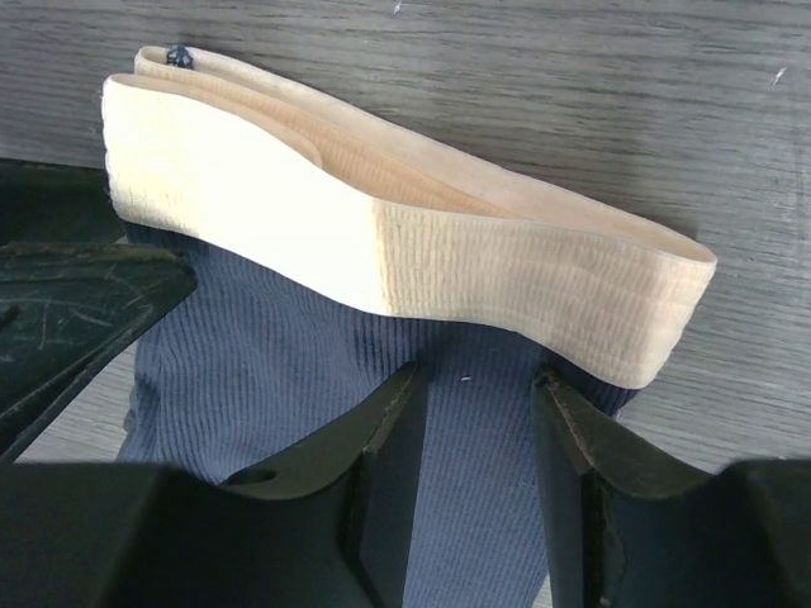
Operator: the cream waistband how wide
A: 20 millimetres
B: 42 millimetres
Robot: B
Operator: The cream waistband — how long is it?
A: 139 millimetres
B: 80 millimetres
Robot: A
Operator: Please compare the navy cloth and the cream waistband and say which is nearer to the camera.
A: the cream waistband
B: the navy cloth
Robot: A
